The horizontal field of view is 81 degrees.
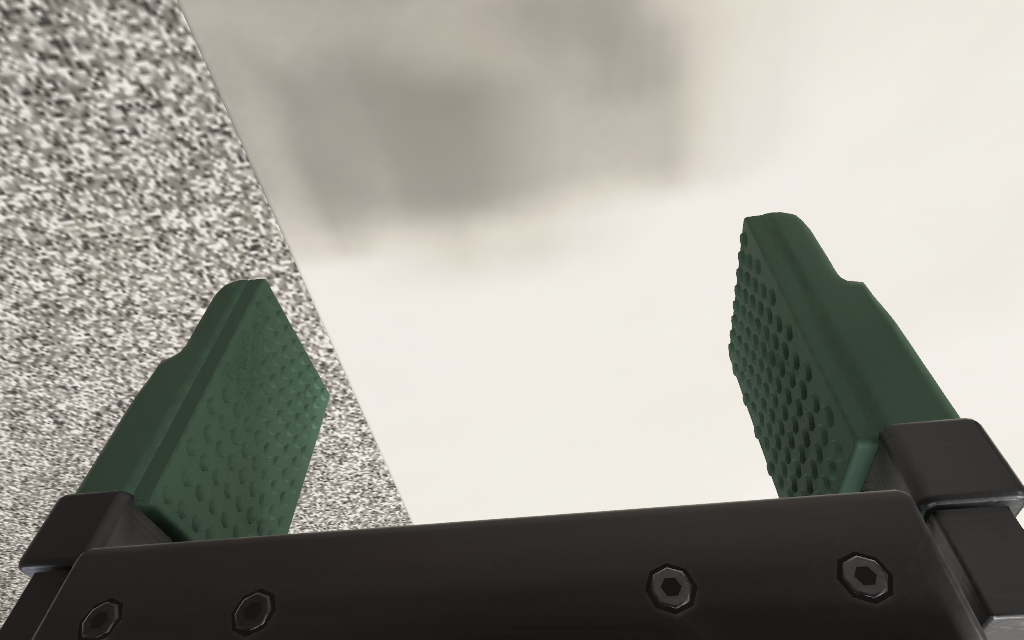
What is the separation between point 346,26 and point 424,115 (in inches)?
1.03

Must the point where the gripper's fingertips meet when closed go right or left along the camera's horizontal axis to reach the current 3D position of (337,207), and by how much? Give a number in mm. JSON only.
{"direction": "left", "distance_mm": 47}

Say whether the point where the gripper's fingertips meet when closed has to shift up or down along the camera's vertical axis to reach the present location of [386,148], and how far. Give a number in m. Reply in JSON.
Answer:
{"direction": "up", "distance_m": 0.044}

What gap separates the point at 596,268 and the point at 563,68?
64mm

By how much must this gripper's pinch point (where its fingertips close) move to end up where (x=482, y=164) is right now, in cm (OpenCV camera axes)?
(-0.7, -4.1, 2.9)

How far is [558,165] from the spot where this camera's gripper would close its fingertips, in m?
0.053

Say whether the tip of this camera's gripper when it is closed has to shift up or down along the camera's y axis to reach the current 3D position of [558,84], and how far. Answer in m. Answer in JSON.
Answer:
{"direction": "up", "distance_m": 0.057}

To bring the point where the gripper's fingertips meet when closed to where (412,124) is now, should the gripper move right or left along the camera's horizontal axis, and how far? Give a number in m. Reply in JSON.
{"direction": "left", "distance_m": 0.024}

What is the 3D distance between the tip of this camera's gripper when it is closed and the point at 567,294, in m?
0.067

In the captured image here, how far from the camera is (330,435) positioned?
1.457 m

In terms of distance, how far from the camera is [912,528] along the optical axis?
59 mm

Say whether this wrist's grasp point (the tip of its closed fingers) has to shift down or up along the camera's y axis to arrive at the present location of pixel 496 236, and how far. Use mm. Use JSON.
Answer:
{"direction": "up", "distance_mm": 24}

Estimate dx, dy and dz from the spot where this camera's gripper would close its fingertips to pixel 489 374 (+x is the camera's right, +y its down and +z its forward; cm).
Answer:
(-0.7, 2.0, 8.8)

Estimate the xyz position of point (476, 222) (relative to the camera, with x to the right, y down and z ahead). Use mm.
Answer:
(-10, -28, 173)

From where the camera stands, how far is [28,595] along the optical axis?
0.256 ft

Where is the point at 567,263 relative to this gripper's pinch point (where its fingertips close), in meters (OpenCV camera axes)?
(0.018, -0.017, 0.055)

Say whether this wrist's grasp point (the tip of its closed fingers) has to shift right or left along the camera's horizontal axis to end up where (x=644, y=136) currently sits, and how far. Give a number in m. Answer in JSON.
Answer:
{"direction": "right", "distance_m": 0.036}

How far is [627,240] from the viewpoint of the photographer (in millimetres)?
182

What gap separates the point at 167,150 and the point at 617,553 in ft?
3.489

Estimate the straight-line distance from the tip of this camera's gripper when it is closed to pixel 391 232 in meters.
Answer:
0.059
